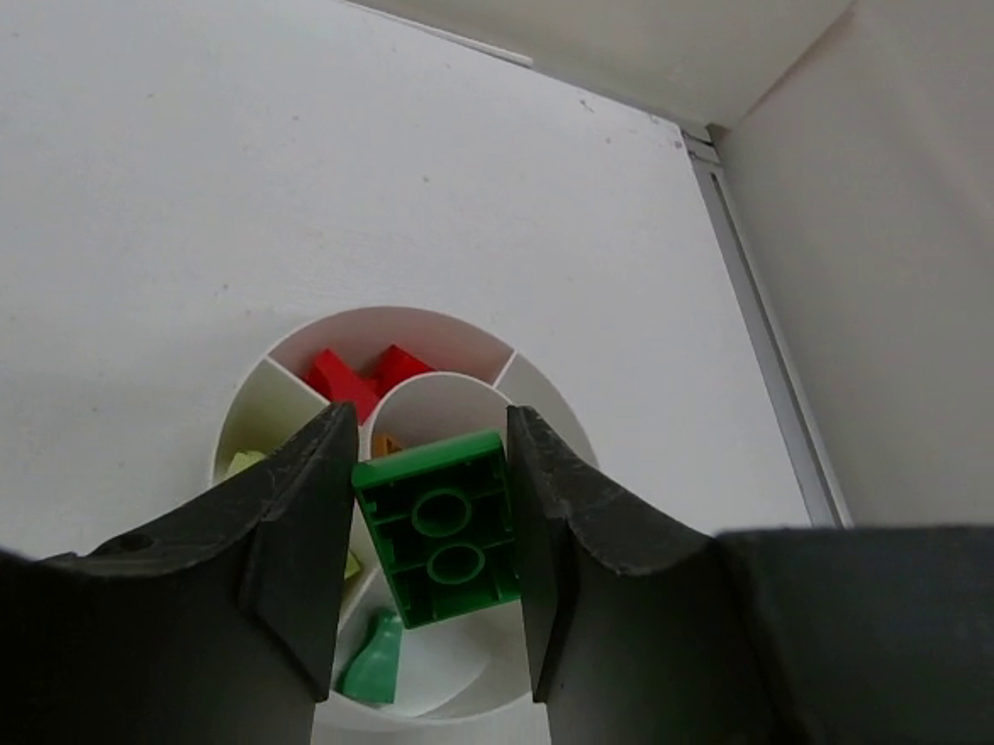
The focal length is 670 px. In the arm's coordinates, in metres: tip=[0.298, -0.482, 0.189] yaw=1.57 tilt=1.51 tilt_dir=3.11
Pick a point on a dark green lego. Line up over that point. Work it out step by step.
Dark green lego: at (436, 528)
Where the gripper would land: (270, 599)
Offset right in the image: about 0.005 m
Offset up in the image: about -0.022 m (measured in the arm's xy plane; from this camera angle, the point appears above the landing spot)
Image right, in the arm's axes = (cos(yaw), sin(yaw)) = (cos(1.57), sin(1.57)) = (0.001, 1.000)
Image up, in the arm's axes = (-sin(yaw), cos(yaw)) = (-1.000, 0.001)
Move = offset right * image right + offset up * image up = 0.005 * (0.001, 1.000) + (-0.022) * (-1.000, 0.001) = (0.022, 0.005) m
New position = tip + move = (0.298, -0.482) + (0.022, 0.005) = (0.320, -0.477) m
Length of the move = sqrt(0.022^2 + 0.005^2) = 0.023 m
Lined up to begin with (within 0.02 m)? 0.023 >= 0.02, so no
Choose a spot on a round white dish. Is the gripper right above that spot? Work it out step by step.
Round white dish: at (401, 314)
Where the gripper would land: (270, 599)
Offset right in the image: about 0.019 m
Offset up in the image: about 0.090 m
Image right, in the arm's axes = (cos(yaw), sin(yaw)) = (cos(1.57), sin(1.57)) = (0.001, 1.000)
Image up, in the arm's axes = (-sin(yaw), cos(yaw)) = (-1.000, 0.001)
Move = offset right * image right + offset up * image up = 0.019 * (0.001, 1.000) + 0.090 * (-1.000, 0.001) = (-0.090, 0.019) m
New position = tip + move = (0.298, -0.482) + (-0.090, 0.019) = (0.208, -0.463) m
Length of the move = sqrt((-0.090)^2 + 0.019^2) = 0.092 m
Lined up (within 0.02 m)? 0.092 >= 0.02, so no
